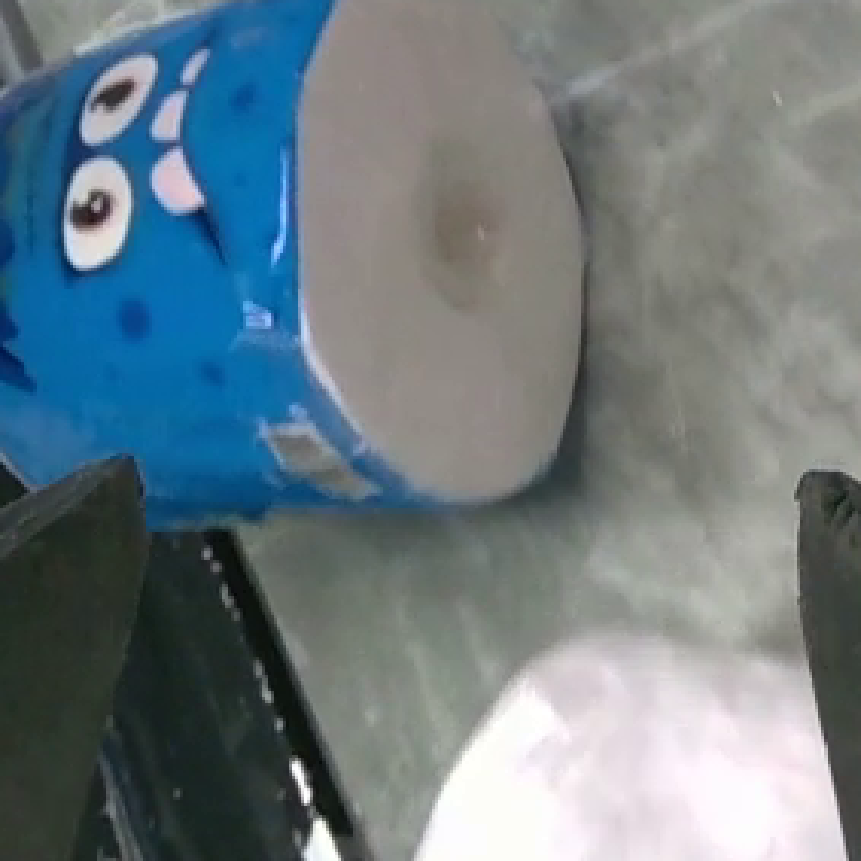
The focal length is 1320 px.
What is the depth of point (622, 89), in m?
0.32
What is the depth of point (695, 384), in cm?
29.6
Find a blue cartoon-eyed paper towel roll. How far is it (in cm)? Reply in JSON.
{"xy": [247, 275], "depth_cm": 23.0}
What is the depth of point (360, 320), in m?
0.23
